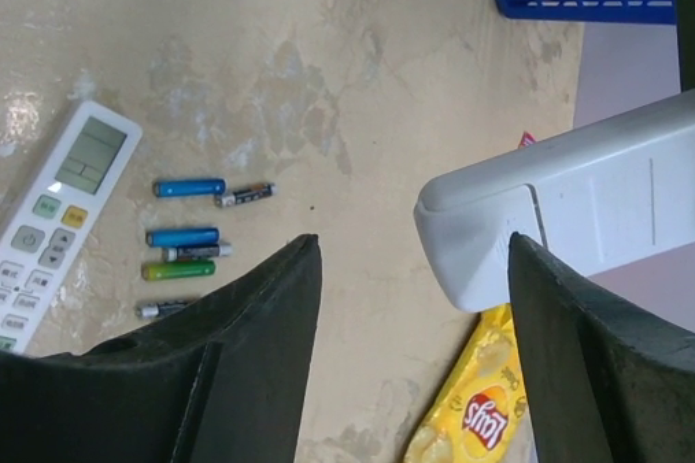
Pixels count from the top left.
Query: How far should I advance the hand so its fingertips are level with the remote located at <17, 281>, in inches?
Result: Roughly 1.9 inches.
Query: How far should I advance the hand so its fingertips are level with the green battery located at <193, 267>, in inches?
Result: Roughly 3.7 inches.
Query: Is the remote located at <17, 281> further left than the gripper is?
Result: Yes.
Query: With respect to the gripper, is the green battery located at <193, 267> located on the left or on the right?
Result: Left.
